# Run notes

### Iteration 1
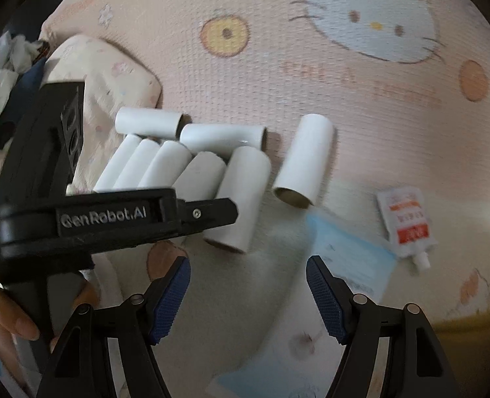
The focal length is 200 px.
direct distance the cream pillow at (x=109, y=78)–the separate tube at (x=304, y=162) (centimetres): 31.7
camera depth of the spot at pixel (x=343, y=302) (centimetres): 6.8
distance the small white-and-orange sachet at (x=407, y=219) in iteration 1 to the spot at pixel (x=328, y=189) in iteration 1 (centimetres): 9.7

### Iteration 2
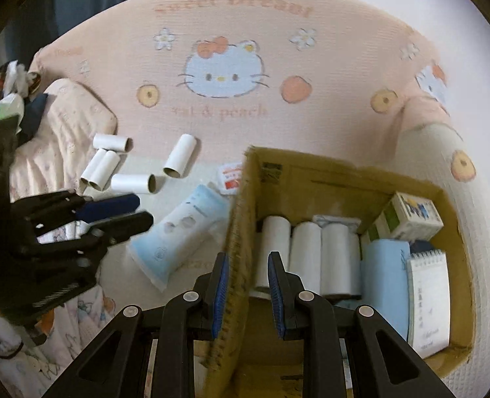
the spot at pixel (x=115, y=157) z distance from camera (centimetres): 41.7
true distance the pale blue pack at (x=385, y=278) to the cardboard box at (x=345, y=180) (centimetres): 12.5
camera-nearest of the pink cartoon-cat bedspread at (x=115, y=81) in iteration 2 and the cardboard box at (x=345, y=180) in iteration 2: cardboard box
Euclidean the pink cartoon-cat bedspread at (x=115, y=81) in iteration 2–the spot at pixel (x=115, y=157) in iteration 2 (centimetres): 21.5
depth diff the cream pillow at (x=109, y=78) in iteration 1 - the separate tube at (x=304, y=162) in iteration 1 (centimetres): 4.5
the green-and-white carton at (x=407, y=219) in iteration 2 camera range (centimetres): 17.7
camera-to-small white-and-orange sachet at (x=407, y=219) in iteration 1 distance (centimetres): 16.0
